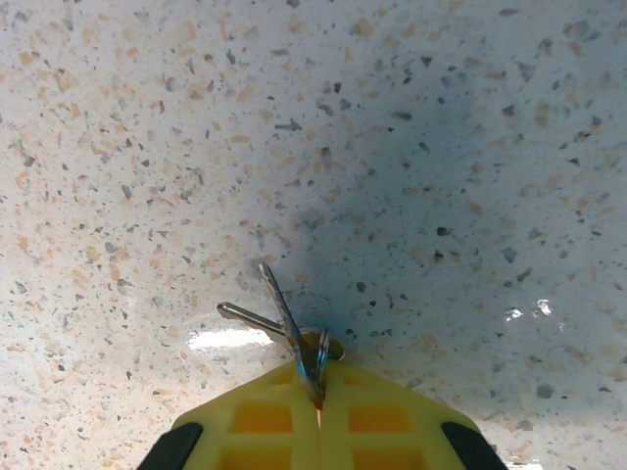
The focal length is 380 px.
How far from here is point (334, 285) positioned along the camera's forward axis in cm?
8.6

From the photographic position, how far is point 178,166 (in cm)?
8.5

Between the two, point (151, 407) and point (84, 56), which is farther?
point (151, 407)

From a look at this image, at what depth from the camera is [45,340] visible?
10.8 cm

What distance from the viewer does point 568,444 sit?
0.087 meters

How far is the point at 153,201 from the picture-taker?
8.8 cm

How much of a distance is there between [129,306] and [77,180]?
34mm

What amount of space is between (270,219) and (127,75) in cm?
4.3

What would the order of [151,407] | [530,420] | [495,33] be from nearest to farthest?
[495,33], [530,420], [151,407]

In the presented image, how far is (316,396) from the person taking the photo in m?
0.073

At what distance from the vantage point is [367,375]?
0.266 feet

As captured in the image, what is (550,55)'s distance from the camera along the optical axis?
2.61 inches

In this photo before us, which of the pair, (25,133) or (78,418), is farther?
(78,418)

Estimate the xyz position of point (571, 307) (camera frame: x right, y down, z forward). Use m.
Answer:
(0.053, 0.014, 0.078)

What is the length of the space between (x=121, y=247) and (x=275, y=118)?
5.0 cm

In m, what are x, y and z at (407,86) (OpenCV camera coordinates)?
(0.017, -0.029, 0.072)

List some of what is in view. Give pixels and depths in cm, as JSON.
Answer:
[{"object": "key", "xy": [284, 305], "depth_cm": 8.9}]

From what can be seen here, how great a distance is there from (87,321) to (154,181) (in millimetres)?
46
